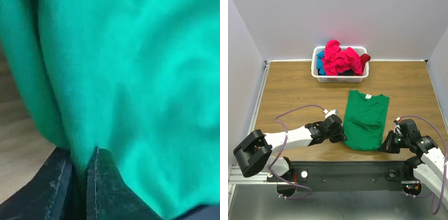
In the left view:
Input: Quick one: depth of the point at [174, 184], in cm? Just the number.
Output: 19.3
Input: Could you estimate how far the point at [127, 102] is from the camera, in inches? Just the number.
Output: 7.5
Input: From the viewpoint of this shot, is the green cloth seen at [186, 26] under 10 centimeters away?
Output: no
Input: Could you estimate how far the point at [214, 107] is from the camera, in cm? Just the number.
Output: 21.4
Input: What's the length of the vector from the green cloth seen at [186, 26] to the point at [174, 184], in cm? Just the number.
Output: 7.3
